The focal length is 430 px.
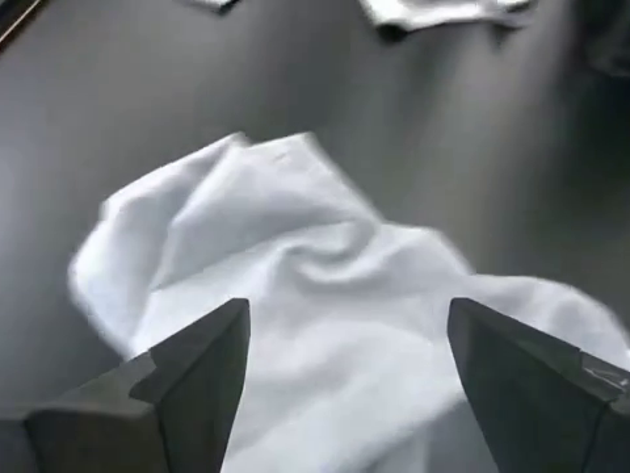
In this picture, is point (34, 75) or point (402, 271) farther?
point (34, 75)

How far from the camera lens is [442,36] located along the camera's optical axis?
14.50 inches

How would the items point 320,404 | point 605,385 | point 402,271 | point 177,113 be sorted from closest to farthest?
point 605,385
point 320,404
point 402,271
point 177,113

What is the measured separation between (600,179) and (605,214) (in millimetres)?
29

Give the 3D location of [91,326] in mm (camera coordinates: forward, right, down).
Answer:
(258, -137, 55)

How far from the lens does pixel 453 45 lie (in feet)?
1.19

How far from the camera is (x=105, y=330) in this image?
9.89 inches

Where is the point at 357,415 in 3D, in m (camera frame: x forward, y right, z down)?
(0.193, 0.019, 0.082)

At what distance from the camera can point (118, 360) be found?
0.817ft

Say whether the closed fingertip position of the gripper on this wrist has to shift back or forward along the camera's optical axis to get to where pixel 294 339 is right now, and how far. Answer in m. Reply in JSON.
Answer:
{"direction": "forward", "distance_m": 0.112}

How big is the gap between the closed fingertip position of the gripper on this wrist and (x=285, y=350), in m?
0.12

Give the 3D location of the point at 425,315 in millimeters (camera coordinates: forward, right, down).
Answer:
(235, 61, 44)

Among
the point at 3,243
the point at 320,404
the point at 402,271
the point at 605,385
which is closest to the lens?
the point at 605,385

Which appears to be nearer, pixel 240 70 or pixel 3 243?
pixel 3 243

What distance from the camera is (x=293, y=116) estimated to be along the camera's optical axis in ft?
1.08

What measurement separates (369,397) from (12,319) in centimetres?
22.3

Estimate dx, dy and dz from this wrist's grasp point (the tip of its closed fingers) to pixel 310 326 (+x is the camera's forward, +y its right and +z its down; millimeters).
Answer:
(117, -12, 28)

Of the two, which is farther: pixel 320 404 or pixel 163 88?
pixel 163 88

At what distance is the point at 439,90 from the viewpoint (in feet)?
1.12

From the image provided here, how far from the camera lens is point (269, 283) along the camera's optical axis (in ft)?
0.78

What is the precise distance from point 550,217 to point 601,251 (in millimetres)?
38

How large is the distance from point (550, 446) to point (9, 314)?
0.30m

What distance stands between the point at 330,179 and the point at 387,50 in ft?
0.46

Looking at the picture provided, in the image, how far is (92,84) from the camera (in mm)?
344

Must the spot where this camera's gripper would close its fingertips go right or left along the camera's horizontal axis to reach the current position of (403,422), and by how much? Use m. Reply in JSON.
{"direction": "right", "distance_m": 0.031}

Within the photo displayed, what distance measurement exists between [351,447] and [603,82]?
1.144ft

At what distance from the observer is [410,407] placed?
19.7cm
